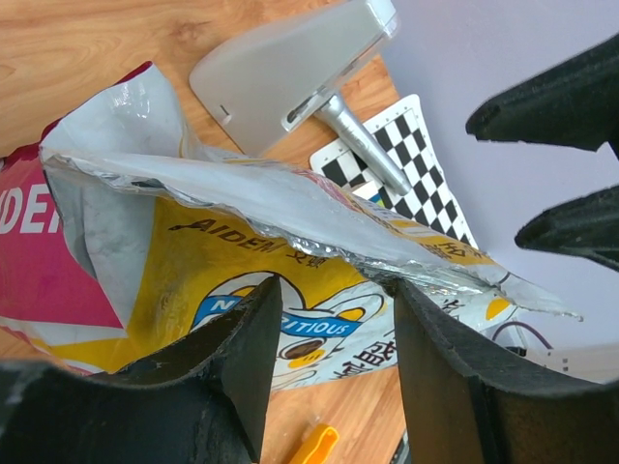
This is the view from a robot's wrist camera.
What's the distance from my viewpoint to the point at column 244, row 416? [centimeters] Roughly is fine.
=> 9 centimeters
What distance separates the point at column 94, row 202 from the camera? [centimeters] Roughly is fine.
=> 10 centimeters
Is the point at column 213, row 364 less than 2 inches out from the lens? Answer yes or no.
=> no
